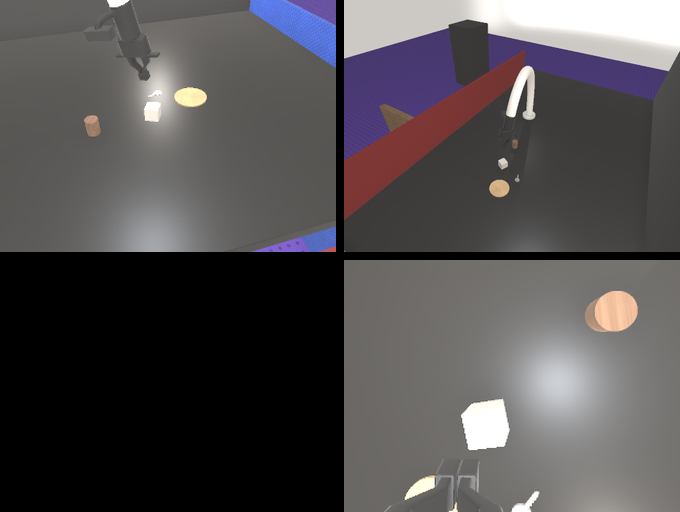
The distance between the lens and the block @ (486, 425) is 234 mm.
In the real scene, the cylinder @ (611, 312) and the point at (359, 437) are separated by 326 mm, point to point.
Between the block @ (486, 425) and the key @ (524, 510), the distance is 122 mm.
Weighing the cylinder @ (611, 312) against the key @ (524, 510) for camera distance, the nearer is the cylinder.
